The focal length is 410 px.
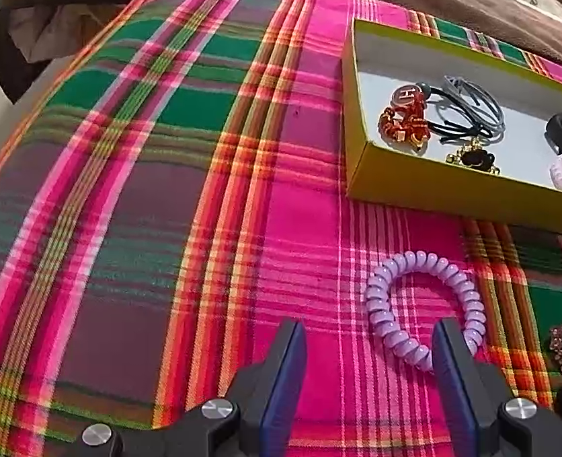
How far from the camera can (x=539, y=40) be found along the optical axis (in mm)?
648

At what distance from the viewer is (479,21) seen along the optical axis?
644 millimetres

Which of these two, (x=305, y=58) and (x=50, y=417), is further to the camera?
(x=305, y=58)

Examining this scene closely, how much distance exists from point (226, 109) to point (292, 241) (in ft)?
0.315

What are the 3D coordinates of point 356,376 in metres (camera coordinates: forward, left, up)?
(0.142, -0.026, -0.054)

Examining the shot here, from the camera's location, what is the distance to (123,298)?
0.149 meters

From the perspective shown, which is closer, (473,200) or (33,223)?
(33,223)

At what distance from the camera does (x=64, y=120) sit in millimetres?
200

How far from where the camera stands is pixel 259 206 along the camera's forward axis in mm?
186

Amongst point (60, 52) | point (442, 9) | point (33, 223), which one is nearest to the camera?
point (33, 223)

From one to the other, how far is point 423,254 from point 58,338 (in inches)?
6.00

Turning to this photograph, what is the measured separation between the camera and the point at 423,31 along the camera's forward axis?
0.355m

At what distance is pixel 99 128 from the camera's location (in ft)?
0.662

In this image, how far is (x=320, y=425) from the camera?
0.425 feet

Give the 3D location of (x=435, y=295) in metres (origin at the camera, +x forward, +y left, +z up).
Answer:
(0.168, -0.066, -0.029)

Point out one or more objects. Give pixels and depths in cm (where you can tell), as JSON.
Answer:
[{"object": "lilac coil hair tie", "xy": [423, 307]}, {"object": "yellow tray", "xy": [512, 203], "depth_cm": 18.7}]

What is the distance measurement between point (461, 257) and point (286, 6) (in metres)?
0.277

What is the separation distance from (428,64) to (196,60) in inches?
6.70
